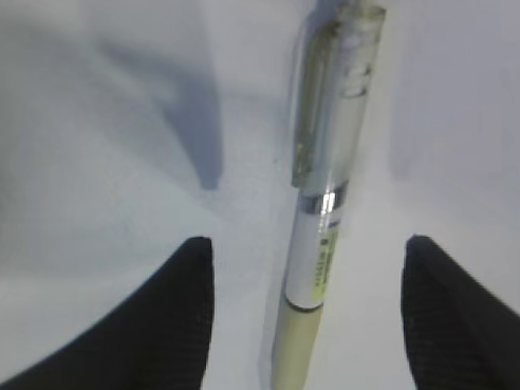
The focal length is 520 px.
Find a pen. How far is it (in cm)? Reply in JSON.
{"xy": [344, 44], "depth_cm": 11.1}
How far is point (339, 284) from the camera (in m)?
0.154
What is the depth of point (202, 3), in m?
0.115
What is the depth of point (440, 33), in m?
0.119
